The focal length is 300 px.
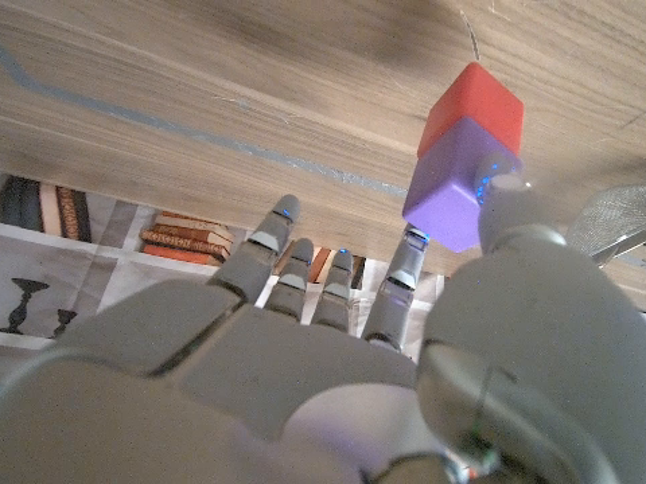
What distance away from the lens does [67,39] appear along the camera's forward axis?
0.940 feet

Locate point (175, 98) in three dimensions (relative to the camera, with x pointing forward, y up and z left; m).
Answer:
(0.321, 0.127, 0.138)

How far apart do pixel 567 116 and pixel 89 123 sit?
48.9cm

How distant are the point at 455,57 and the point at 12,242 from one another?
2.247 feet

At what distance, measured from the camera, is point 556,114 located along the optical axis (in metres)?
0.232

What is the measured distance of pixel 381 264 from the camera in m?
0.626

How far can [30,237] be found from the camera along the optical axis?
56.6 cm

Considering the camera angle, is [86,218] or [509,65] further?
[86,218]

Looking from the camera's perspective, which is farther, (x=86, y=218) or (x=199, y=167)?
(x=86, y=218)

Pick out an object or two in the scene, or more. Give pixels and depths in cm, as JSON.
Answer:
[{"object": "purple block", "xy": [459, 190], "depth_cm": 11.7}, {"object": "red block", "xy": [473, 110], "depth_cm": 13.2}]

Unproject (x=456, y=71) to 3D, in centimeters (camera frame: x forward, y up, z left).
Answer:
(22.2, 12.1, -10.4)

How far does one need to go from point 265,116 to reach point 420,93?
152 millimetres

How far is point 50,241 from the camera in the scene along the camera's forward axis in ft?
1.875

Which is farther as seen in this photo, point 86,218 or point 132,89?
point 86,218

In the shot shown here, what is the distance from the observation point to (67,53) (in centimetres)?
30.0

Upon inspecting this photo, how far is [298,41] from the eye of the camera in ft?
0.770

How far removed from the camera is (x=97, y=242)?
0.580 m
